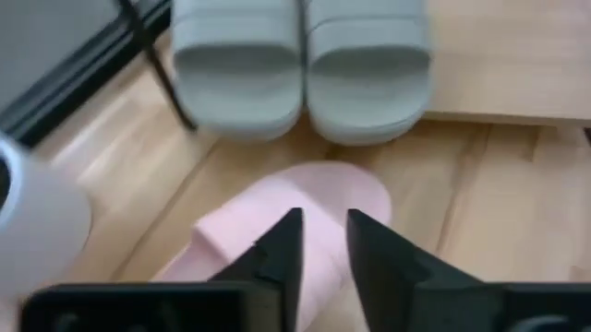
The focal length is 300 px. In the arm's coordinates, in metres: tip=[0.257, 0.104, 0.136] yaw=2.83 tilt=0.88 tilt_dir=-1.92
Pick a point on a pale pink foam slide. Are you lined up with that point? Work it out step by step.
Pale pink foam slide: pixel (321, 229)
Spot straight below the gripper: (309, 267)
Gap right in the picture ≈ 0.008 m
Gap up in the picture ≈ 0.025 m
Picture right, in the arm's axes = (cos(yaw), sin(yaw)) = (cos(2.83), sin(2.83)) = (-0.952, 0.307)
Picture up, in the arm's axes = (-sin(yaw), cos(yaw)) = (-0.307, -0.952)
Move = gap right × picture right + gap up × picture up = 0.008 × (-0.952, 0.307) + 0.025 × (-0.307, -0.952) = (-0.015, -0.021) m
Target = tip + move = (0.257, 0.104) + (-0.015, -0.021) = (0.242, 0.083) m
Length of the move = √((-0.015)² + (-0.021)²) = 0.026 m
Lined up (within 0.02 m)? 0.026 ≥ 0.02, so no
